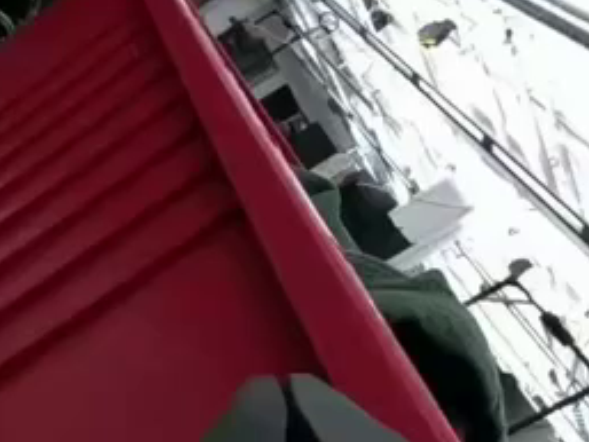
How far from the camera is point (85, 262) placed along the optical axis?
25.7 centimetres

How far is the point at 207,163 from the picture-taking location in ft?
0.849

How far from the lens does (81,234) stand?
27.6 centimetres

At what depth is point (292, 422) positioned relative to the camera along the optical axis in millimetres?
86

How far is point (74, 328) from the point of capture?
0.236 metres

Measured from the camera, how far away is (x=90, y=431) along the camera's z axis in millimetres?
202

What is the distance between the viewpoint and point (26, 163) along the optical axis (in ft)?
1.157

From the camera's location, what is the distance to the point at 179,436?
0.185m

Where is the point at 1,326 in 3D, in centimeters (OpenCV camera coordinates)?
(-10.8, 3.8, 25.9)

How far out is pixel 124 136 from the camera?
1.007 feet
